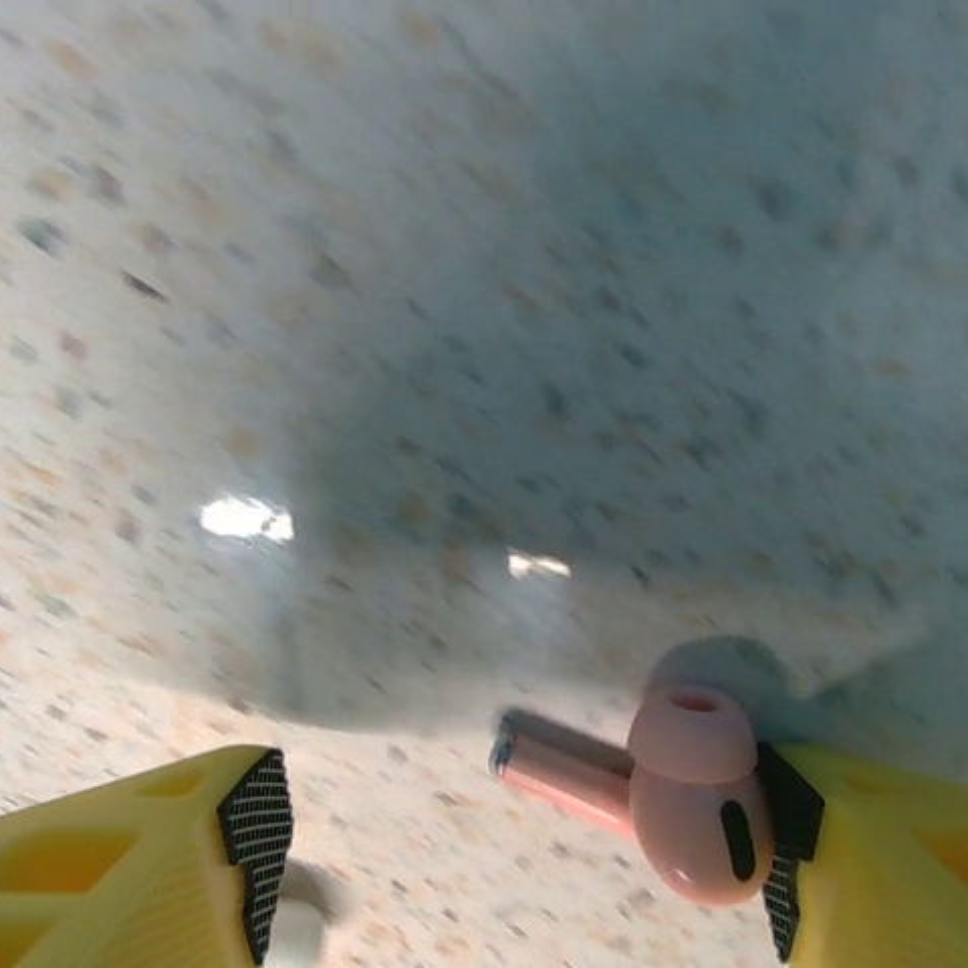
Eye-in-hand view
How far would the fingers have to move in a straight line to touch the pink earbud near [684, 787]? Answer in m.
0.020 metres.
